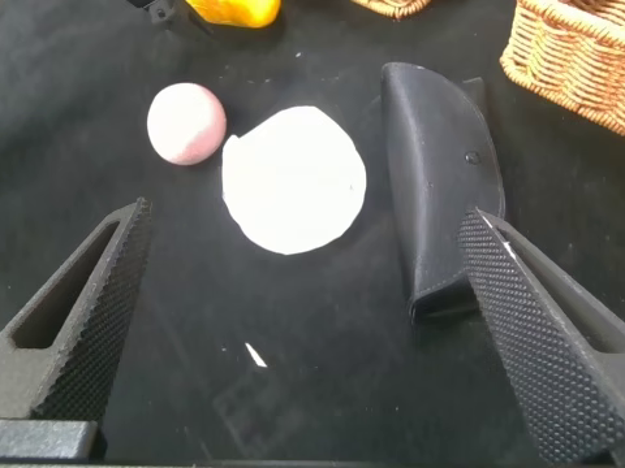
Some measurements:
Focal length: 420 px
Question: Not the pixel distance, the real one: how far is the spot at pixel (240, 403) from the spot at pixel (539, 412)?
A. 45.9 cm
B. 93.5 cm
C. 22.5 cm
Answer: C. 22.5 cm

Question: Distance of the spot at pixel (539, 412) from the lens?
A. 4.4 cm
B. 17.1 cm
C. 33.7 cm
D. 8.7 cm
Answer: D. 8.7 cm

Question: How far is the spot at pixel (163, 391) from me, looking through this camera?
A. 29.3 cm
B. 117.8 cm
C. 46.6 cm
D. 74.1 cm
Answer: A. 29.3 cm

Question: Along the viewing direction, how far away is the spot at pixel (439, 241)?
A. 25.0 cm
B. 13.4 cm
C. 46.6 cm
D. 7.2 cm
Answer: A. 25.0 cm

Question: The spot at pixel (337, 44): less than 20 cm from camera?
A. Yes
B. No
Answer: B. No

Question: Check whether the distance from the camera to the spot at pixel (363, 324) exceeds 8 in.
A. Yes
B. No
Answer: A. Yes

